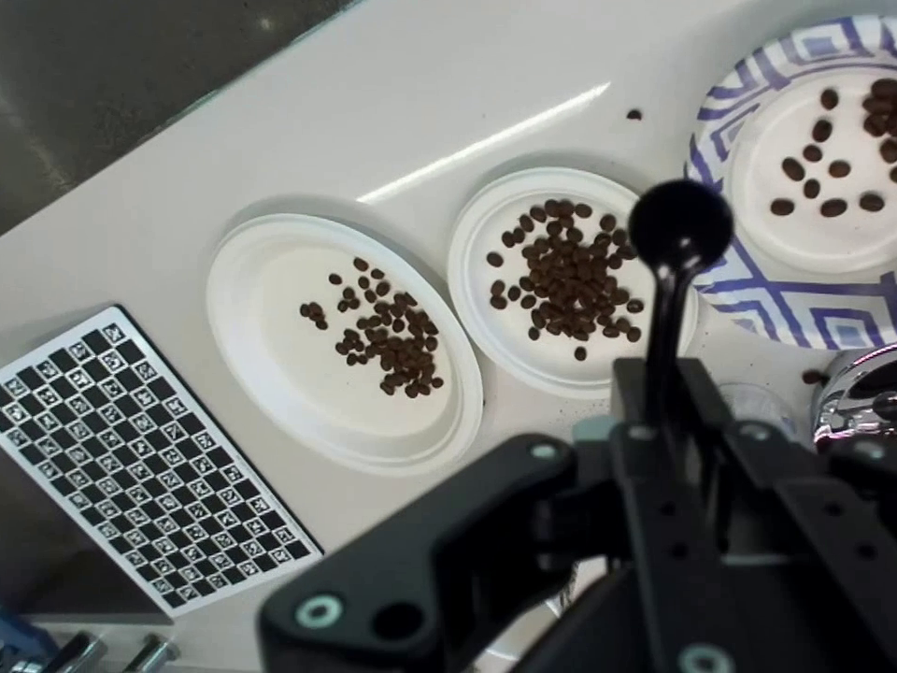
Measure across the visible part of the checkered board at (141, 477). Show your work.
Real size ≈ 29.2 cm
Edge pixels: (35, 350), (236, 592)
Size in pixels = sqrt((236 - 35)^2 + (592 - 350)^2) = 315 px
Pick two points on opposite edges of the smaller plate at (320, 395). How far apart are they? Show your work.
Real size ≈ 21.7 cm
Edge pixels: (231, 232), (455, 457)
Size in pixels = sqrt((455 - 231)^2 + (457 - 232)^2) = 317 px
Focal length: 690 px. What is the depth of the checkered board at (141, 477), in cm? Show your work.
Distance = focal length * real size / size in pixels = 690 * 29.2 / 315 = 64.0 cm
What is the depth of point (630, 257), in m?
0.377
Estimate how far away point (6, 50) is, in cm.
152.1
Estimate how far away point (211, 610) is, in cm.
83.3
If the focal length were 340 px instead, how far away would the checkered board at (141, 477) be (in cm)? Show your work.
Distance = focal length * real size / size in pixels = 340 * 29.2 / 315 = 31.5 cm
